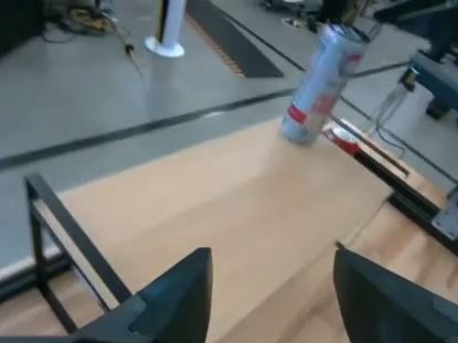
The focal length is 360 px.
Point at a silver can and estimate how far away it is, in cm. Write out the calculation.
Position in the image: (317, 82)
Edge pixels: (293, 141), (350, 26)
Apparent size = √((350 - 293)² + (141 - 26)²) = 128 px
Real size ≈ 15.8 cm
Depth = focal length × real size / apparent size = 360 × 15.8 / 128 = 44.4 cm
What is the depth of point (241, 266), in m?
0.335
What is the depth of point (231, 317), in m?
0.298
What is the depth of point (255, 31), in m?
3.456
